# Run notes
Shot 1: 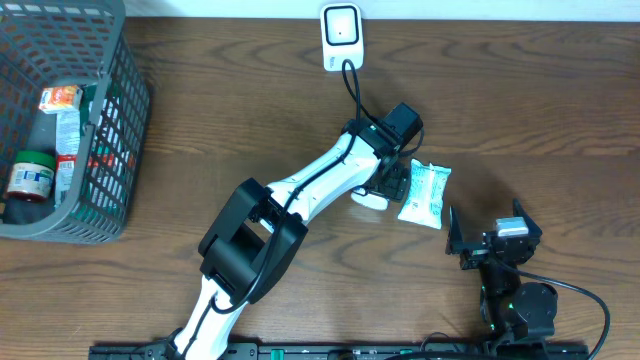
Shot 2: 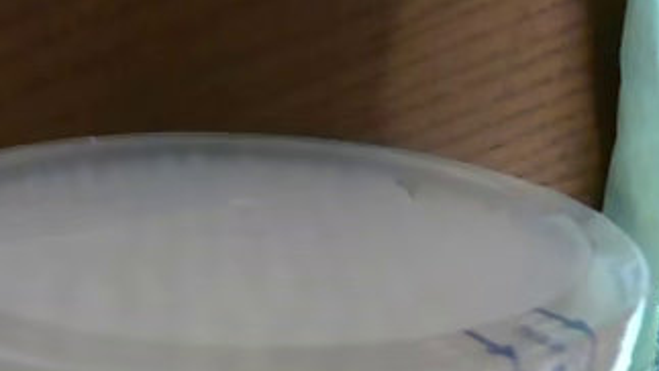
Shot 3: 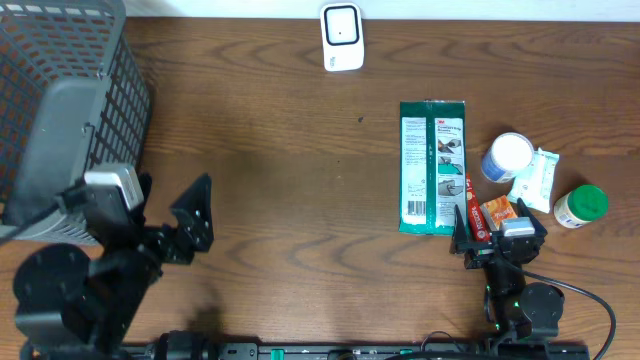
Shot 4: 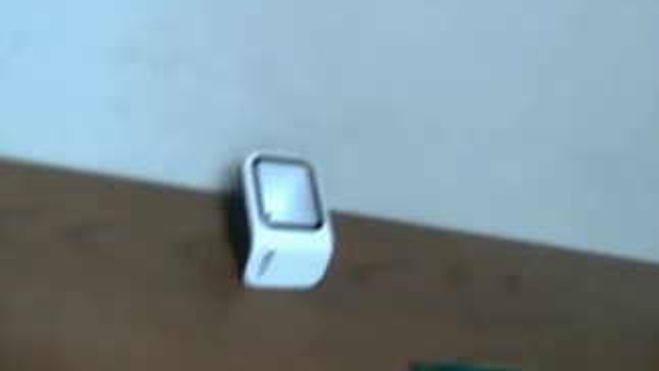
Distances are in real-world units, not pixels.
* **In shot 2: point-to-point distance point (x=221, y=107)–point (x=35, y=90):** 3.0 cm
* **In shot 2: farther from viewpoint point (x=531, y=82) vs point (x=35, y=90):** Point (x=531, y=82)
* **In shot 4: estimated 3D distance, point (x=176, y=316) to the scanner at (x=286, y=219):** 14.8 cm
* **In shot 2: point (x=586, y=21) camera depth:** 12.2 cm
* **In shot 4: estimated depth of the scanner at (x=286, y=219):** 66.1 cm
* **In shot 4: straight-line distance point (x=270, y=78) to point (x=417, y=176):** 23.2 cm
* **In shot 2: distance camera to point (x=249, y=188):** 10.8 cm
